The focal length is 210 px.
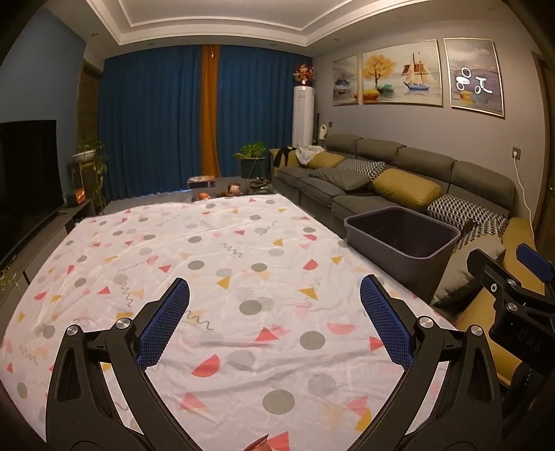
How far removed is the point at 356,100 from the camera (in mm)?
2417

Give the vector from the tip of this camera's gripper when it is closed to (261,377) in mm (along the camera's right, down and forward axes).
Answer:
(-14, 134, 51)

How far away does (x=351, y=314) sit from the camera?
0.269 meters

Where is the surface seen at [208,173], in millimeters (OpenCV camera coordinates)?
(-1031, -736, 3135)

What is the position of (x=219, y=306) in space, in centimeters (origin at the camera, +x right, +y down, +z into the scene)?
(-8.0, 12.3, 28.0)

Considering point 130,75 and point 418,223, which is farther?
point 130,75

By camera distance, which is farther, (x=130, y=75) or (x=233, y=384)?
(x=130, y=75)

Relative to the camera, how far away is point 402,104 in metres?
1.771

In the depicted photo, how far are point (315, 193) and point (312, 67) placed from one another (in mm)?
2777

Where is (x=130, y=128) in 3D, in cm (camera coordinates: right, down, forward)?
(-218.6, -139.6, 242.2)

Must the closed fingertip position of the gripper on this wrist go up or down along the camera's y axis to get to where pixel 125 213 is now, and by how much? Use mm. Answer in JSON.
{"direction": "up", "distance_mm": 59}

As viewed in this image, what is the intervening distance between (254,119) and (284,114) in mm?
554

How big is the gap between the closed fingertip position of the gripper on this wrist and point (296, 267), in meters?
0.255

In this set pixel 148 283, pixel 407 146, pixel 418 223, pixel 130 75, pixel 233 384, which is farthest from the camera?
pixel 130 75

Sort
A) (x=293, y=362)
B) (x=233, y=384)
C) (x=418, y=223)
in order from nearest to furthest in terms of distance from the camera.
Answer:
(x=233, y=384) < (x=293, y=362) < (x=418, y=223)

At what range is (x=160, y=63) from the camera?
2.204 meters

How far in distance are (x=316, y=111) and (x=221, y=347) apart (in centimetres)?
381.8

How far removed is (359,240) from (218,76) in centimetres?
338.1

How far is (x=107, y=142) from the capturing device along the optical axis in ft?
7.598

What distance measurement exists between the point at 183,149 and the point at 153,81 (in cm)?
126.1

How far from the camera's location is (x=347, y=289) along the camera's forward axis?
0.320m

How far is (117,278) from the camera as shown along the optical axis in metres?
0.302

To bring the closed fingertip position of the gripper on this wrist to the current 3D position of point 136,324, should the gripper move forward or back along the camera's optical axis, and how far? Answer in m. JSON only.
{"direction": "back", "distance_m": 0.065}

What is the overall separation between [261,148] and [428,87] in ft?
6.060

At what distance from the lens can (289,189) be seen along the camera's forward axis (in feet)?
8.265

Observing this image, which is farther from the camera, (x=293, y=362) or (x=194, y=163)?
(x=194, y=163)

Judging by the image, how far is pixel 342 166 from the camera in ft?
7.510
